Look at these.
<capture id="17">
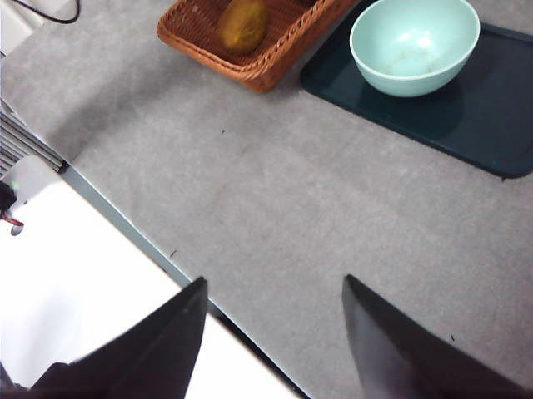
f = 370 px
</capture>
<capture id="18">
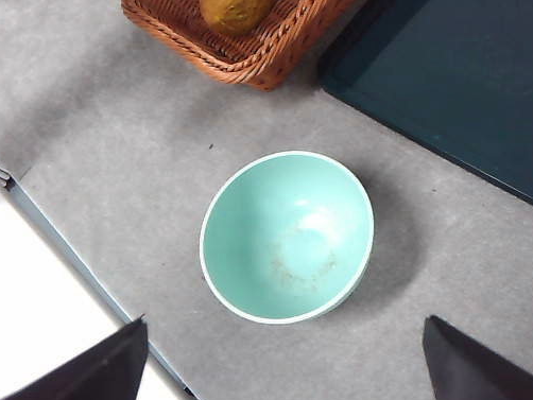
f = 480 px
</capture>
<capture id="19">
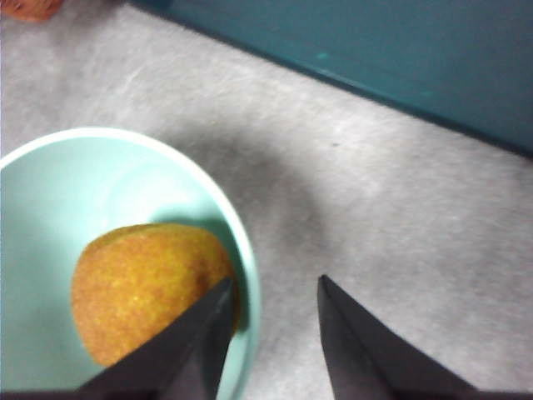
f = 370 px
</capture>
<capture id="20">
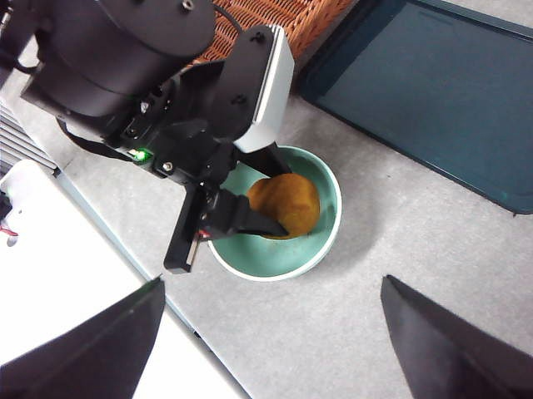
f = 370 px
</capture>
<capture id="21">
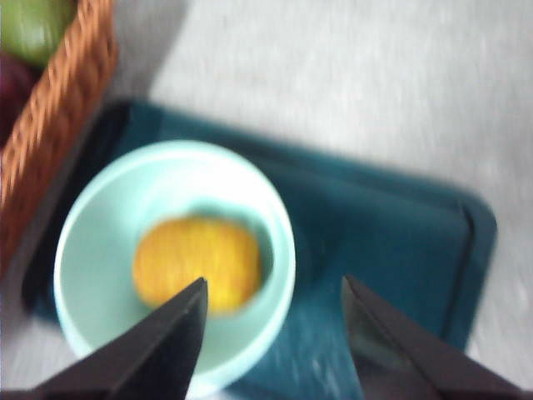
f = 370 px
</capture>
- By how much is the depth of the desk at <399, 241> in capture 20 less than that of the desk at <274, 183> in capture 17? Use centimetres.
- 8.1 cm
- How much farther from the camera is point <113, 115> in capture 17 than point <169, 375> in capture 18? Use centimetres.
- 15.9 cm
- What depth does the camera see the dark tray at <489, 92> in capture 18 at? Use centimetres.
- approx. 35.2 cm
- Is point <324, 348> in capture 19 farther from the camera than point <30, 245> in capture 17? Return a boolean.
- false
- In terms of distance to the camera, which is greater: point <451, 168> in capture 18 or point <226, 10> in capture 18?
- point <226, 10> in capture 18
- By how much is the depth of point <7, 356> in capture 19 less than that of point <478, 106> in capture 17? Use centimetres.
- 23.4 cm
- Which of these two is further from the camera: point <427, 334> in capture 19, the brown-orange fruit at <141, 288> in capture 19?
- point <427, 334> in capture 19
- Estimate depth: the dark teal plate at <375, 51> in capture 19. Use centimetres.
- approx. 16.7 cm
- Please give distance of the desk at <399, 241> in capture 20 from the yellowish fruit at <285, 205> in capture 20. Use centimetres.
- approx. 10.8 cm
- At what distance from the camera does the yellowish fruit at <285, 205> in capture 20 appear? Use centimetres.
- approx. 29.0 cm
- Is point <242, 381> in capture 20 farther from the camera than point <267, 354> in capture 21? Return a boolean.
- true
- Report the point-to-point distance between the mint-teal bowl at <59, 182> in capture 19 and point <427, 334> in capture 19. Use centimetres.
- approx. 15.5 cm
